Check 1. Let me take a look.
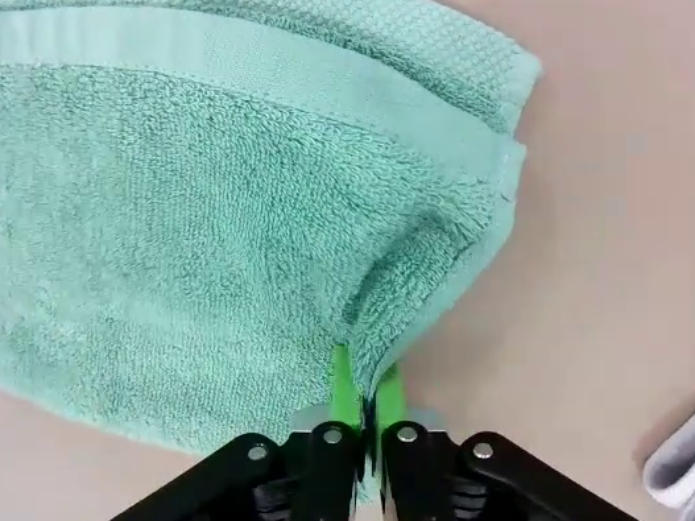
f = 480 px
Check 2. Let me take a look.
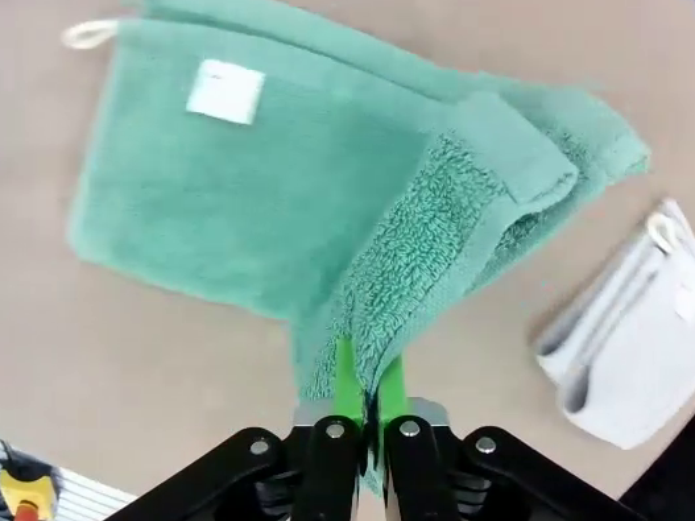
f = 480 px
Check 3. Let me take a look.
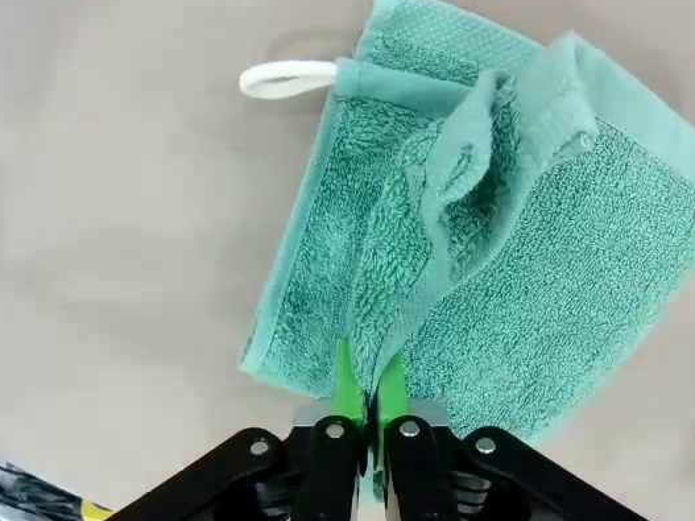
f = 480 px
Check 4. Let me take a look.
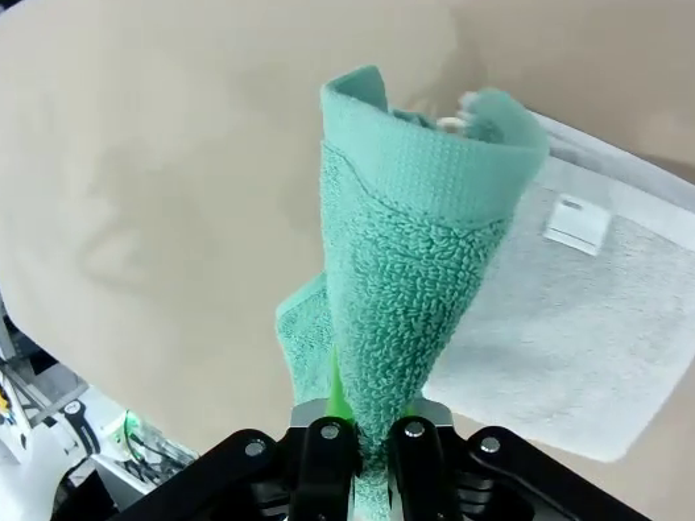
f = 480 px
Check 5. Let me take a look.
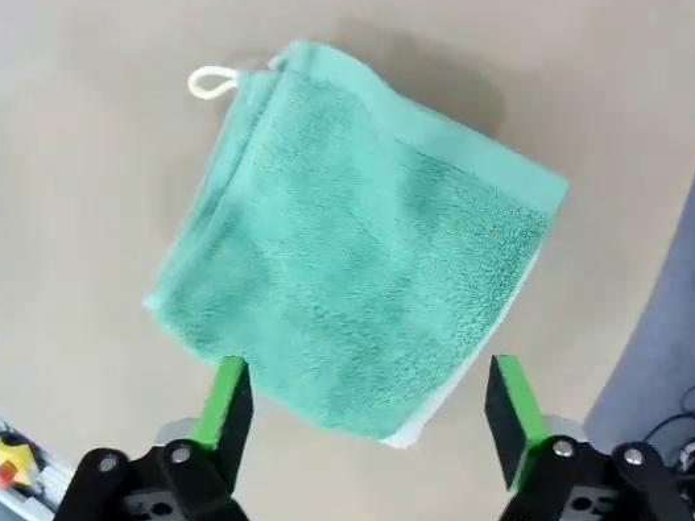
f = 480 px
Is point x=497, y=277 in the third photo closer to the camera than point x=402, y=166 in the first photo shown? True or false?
False

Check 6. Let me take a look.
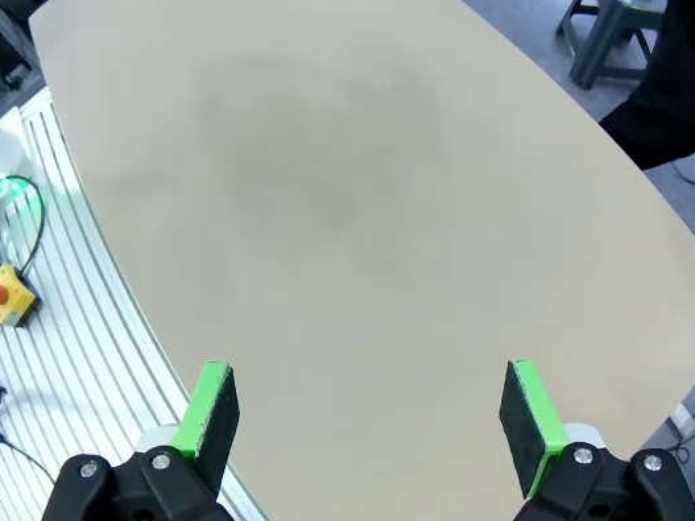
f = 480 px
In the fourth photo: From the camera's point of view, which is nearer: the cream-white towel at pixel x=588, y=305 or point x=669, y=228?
Point x=669, y=228

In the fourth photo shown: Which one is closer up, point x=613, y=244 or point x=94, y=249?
Point x=613, y=244

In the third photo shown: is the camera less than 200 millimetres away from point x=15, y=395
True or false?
False

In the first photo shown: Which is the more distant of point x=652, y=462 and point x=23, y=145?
Point x=652, y=462

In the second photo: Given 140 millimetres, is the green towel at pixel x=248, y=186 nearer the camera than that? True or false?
False

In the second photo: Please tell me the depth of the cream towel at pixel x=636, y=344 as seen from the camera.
About 349 millimetres

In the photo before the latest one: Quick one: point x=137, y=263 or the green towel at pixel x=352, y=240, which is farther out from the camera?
Point x=137, y=263

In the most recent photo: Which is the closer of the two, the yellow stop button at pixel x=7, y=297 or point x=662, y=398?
Point x=662, y=398

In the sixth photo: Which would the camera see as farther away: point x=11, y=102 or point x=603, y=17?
Point x=11, y=102

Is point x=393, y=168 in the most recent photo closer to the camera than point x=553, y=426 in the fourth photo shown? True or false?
False

